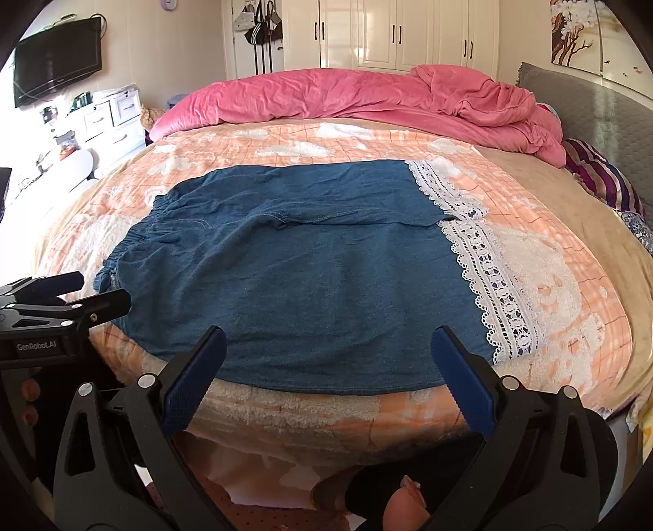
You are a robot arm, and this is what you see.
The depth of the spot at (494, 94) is 24.8 inches.
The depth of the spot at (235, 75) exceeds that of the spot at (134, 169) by 84.4 inches.
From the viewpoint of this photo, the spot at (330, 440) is 6.7 inches away.
